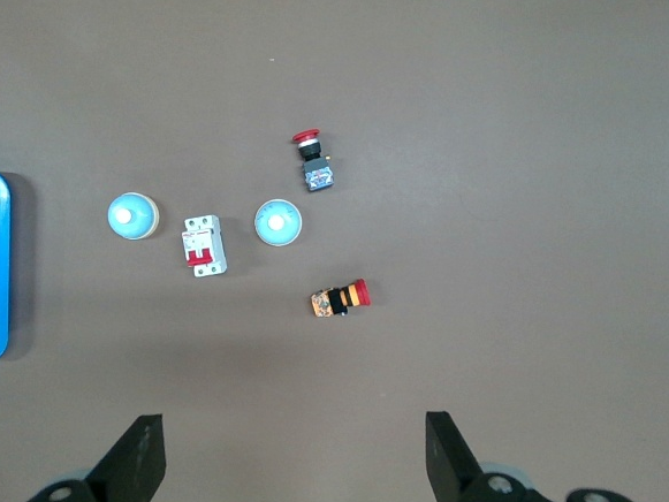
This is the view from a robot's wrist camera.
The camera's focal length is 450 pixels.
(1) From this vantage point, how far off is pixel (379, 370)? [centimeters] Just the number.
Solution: 64.0
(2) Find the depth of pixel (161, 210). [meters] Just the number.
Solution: 0.615
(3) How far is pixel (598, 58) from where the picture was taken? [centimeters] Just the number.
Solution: 62.3
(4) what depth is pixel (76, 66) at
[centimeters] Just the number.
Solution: 59.8
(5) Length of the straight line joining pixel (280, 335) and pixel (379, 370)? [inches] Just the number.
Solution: 5.9
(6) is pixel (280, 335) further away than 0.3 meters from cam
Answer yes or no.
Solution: Yes.
